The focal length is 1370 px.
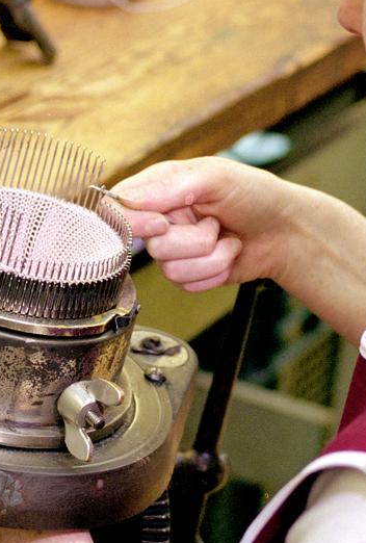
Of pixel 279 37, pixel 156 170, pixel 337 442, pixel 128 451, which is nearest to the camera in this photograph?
pixel 337 442

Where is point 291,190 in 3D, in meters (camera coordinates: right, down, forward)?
(0.08, -0.06, 1.06)

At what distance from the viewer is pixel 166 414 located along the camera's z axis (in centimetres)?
86

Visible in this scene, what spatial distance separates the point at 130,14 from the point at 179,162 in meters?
0.71

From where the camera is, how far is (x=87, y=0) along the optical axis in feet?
5.49

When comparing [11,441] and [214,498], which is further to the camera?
[214,498]

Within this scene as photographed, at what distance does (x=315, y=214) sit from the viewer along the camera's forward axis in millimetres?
1077

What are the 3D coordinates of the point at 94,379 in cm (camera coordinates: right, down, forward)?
(-5, 6, 80)

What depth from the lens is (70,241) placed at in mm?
805

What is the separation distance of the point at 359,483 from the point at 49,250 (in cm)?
24

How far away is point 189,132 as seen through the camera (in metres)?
1.38

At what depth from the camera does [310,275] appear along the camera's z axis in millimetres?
1082

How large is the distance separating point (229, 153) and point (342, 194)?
7.0 inches

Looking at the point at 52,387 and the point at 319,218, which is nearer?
the point at 52,387

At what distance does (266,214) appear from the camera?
105cm

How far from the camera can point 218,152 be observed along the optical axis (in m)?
1.48

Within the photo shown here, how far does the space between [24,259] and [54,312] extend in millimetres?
34

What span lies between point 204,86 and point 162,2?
0.27 metres

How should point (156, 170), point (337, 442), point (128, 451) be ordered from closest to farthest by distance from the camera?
point (337, 442), point (128, 451), point (156, 170)

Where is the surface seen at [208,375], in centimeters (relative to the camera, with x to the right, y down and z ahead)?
(3, 13, 171)

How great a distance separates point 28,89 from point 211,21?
1.09 ft

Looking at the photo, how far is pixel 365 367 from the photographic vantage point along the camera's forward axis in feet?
2.72
